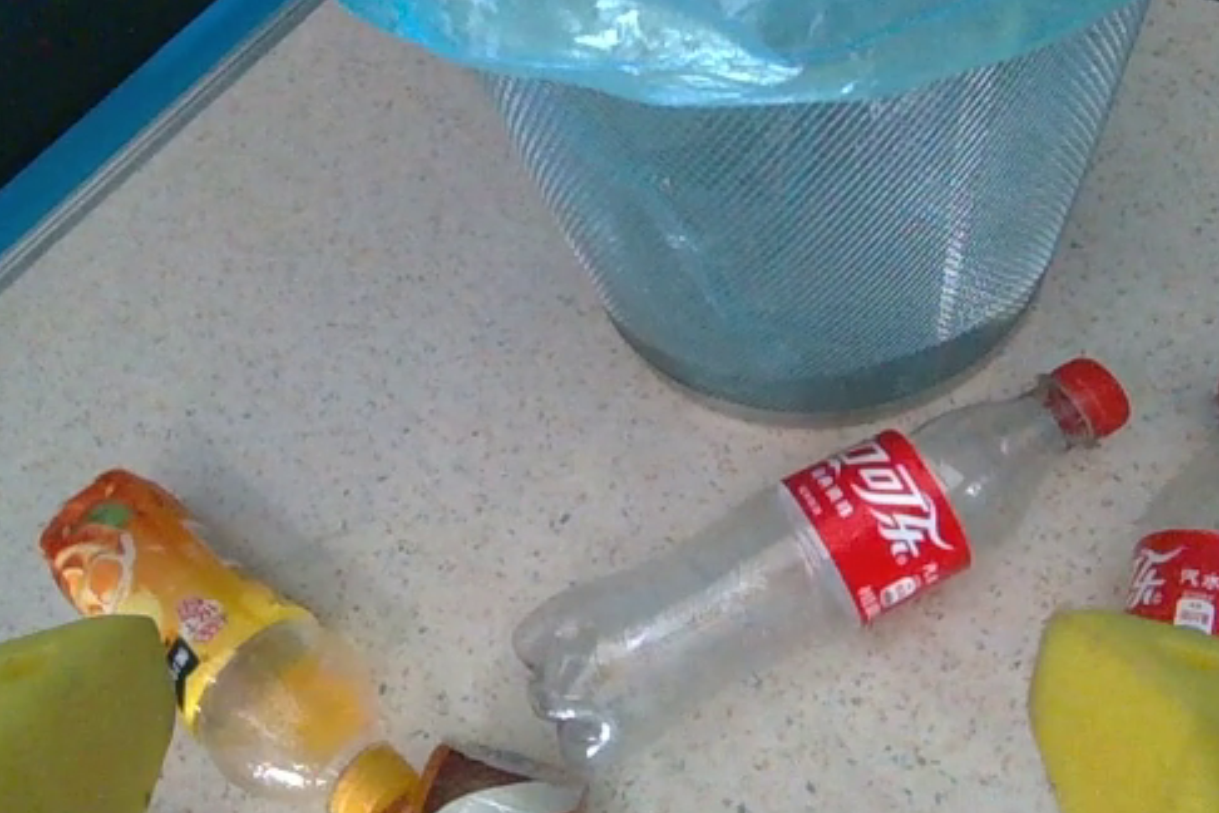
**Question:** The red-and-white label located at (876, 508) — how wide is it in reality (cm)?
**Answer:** Somewhere near 4 centimetres.

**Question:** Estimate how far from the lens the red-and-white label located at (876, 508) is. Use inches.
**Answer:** About 13 inches.

